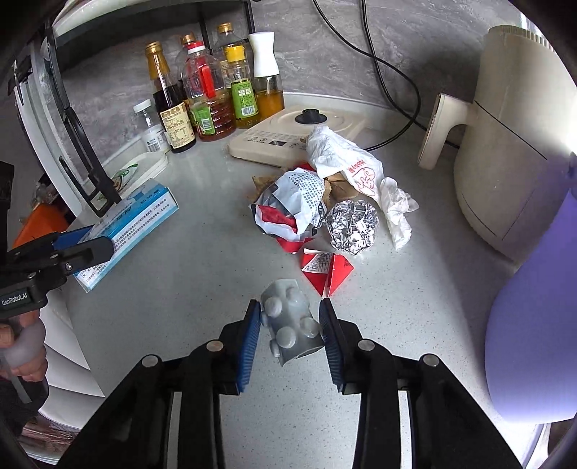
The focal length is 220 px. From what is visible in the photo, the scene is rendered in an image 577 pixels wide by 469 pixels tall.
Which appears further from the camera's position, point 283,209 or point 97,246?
point 283,209

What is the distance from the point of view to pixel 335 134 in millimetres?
207

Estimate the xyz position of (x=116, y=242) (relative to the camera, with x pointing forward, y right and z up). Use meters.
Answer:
(0.128, -0.127, 0.003)

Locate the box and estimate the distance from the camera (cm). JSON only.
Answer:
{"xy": [133, 224], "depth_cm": 13.4}

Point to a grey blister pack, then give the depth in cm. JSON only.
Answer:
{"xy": [290, 325], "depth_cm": 10.8}

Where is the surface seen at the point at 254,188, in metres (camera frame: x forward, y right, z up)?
(0.276, -0.043, 0.075)

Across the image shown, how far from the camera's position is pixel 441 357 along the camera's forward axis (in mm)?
131

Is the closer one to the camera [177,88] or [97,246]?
[97,246]

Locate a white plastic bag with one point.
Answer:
[346,162]

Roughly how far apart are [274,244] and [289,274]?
0.037 meters

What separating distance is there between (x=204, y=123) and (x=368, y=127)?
1.050ft

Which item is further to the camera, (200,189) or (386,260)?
(200,189)

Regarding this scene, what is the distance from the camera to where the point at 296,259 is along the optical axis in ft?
0.670

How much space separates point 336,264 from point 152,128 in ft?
1.479

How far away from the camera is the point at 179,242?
0.233 m

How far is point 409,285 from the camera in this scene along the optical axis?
0.574 feet

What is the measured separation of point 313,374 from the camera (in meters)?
0.142

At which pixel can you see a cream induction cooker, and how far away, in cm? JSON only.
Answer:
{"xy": [289, 134], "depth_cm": 31.4}

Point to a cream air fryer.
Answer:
(505, 144)

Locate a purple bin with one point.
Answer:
(534, 325)

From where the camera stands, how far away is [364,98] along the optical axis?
1.127 ft

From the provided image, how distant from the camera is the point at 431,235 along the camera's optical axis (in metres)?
0.204

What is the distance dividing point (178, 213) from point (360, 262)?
0.753 feet
